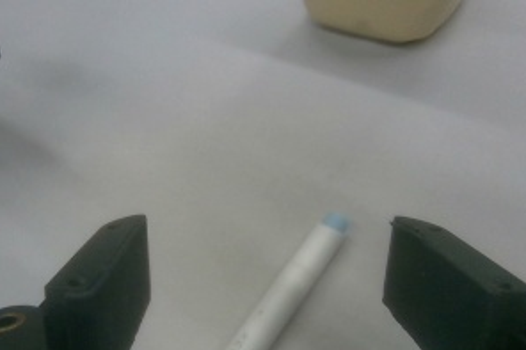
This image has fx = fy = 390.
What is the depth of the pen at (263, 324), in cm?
14.2
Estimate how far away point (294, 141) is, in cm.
19.7
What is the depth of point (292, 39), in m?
0.240
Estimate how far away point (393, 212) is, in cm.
16.4
